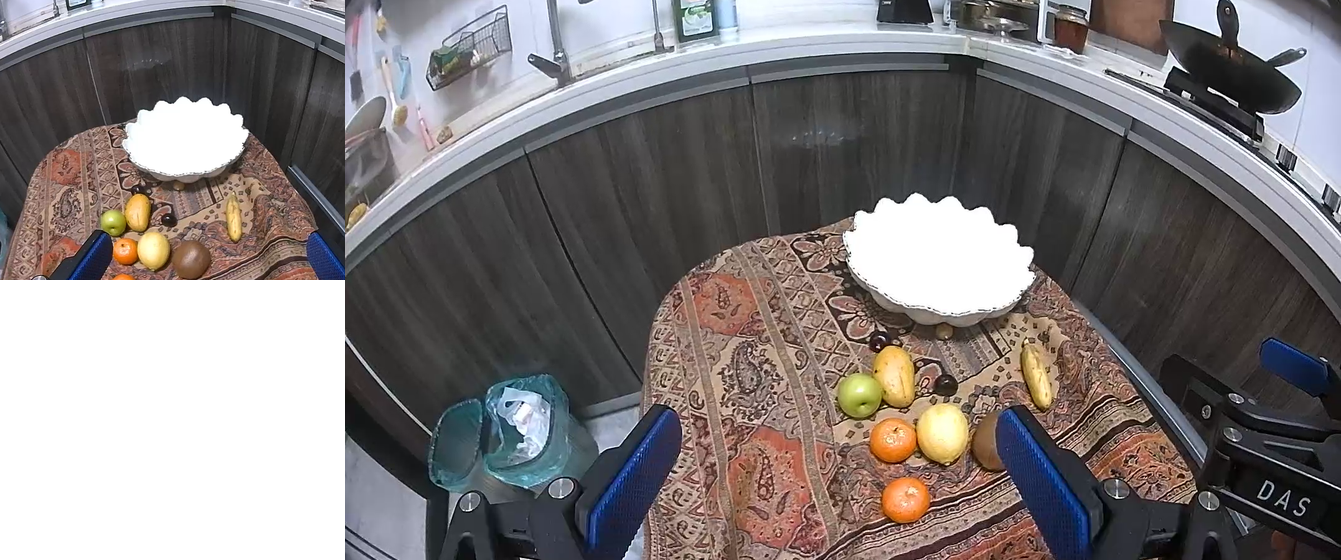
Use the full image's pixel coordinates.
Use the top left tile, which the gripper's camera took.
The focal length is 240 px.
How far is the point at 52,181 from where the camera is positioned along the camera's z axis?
53.9 cm

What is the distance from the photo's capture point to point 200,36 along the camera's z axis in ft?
2.299

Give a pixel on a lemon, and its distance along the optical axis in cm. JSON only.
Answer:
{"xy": [153, 249], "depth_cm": 33.8}

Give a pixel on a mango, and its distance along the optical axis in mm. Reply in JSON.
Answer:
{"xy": [138, 213], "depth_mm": 417}

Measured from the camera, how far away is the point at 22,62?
1.860ft

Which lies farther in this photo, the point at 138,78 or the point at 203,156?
the point at 138,78

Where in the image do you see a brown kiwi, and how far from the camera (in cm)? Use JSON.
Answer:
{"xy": [192, 259], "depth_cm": 31.9}

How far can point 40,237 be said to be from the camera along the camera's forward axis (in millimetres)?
414

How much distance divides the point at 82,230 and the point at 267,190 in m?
0.381

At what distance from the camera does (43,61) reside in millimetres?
593

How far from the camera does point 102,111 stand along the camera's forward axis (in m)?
0.758

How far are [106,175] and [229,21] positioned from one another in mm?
586

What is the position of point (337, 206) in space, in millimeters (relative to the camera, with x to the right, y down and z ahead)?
(371, 147, 425)

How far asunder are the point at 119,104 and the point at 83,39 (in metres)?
0.250

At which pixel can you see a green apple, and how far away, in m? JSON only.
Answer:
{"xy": [113, 222], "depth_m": 0.397}

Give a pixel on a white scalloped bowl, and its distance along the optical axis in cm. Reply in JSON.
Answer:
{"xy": [187, 140], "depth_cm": 59.4}

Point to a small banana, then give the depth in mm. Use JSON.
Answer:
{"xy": [234, 217], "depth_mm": 386}

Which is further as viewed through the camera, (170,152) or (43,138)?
(43,138)

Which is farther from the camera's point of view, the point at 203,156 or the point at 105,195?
the point at 203,156

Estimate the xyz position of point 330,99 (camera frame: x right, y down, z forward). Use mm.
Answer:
(306, -87, 385)

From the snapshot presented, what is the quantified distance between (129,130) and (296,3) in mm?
527

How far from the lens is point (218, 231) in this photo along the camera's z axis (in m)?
0.398

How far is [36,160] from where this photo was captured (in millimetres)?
768
